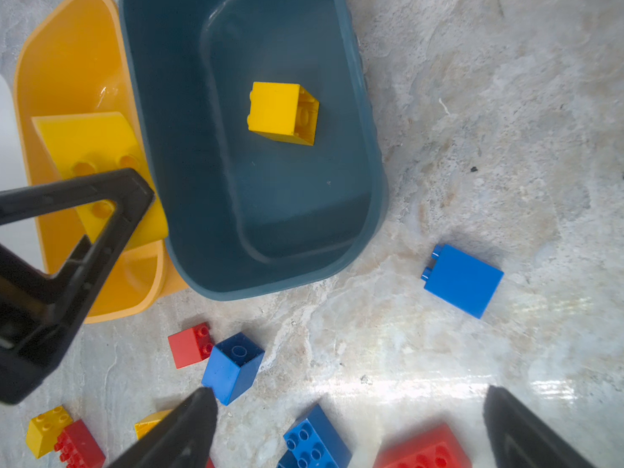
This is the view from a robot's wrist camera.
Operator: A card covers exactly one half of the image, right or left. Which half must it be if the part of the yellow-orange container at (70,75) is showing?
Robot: Right.
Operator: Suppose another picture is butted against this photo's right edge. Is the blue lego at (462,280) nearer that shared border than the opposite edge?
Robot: Yes.
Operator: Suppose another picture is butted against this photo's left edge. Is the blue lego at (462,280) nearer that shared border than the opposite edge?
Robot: No.
